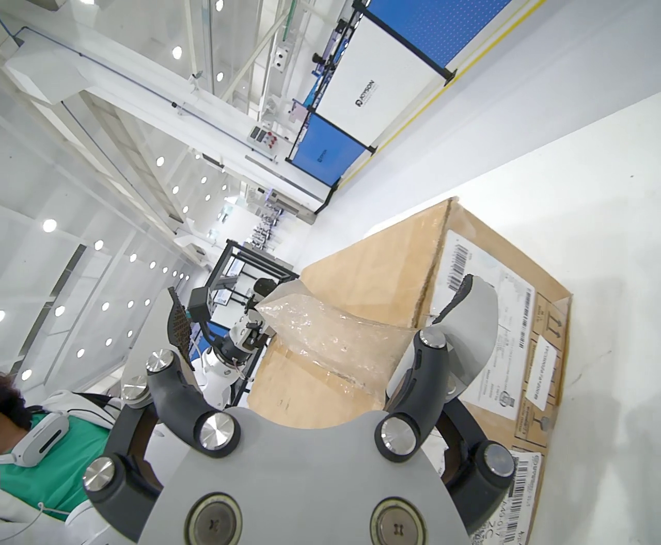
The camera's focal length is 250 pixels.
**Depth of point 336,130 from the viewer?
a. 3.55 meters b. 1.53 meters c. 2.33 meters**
a

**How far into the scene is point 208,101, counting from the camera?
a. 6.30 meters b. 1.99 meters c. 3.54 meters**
c

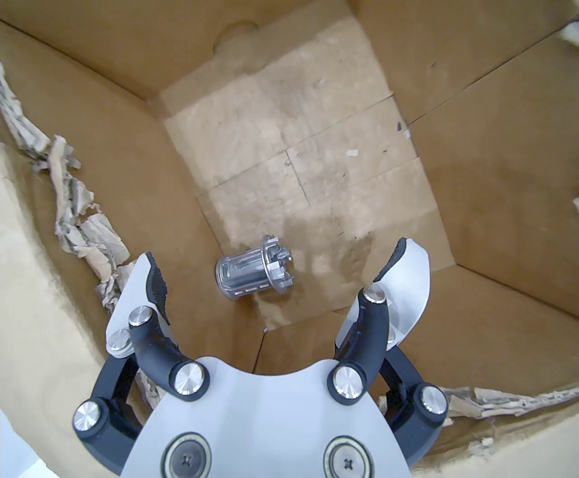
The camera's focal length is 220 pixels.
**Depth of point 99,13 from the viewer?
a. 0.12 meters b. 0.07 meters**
a

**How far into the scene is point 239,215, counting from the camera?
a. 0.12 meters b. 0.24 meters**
b

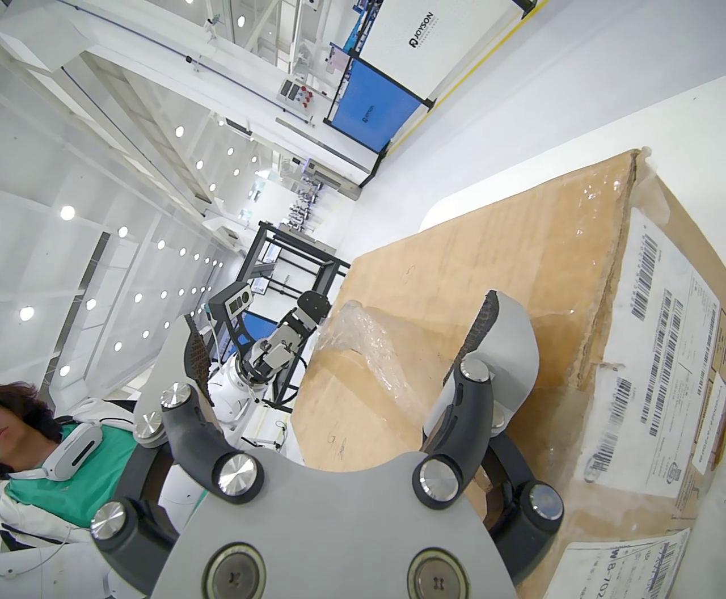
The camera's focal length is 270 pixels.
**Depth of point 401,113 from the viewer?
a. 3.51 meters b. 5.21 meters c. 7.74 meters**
a

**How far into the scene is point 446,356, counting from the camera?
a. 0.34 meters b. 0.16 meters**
b

